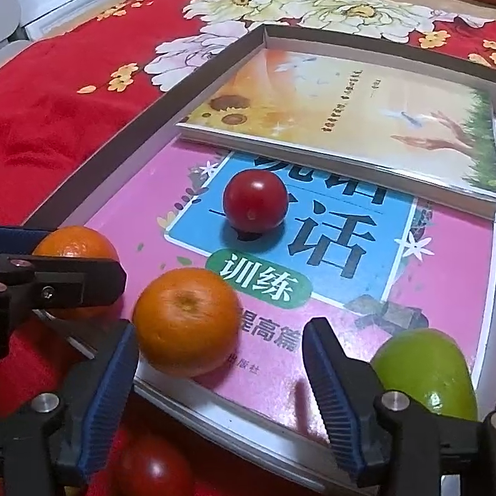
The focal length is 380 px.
(1) Suppose a laser rangefinder on the camera measures both. Which reflection returns sooner, the pink book or the green apple?
Solution: the green apple
(2) Between the pink book and the image centre, which has the larger pixel x-coordinate, the object or the centre?
Solution: the object
(3) After exchanging the two side halves of this picture, would the left half contain the green apple?
Solution: yes
(4) Reading the objects left to right like words in a sentence, does the pink book come before or after the tomato near column 253, row 200?
Solution: after
(5) Suppose the green apple and the tomato near column 253, row 200 swapped positions. From the camera's view, which side of the green apple would the tomato near column 253, row 200 sit on, left or right?
Solution: right
(6) Consider two claims. First: the green apple is farther from the lens than the tomato near column 253, row 200. Second: the tomato near column 253, row 200 is farther from the lens than the green apple. Which one is correct, the first claim or the second claim?
Solution: the second claim
